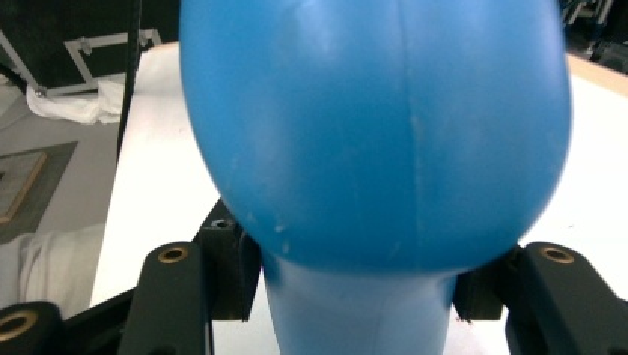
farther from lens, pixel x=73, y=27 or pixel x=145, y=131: pixel x=73, y=27
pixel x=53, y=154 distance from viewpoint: 149 centimeters
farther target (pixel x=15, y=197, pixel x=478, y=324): pixel x=15, y=197
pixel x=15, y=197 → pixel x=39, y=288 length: 123 centimeters
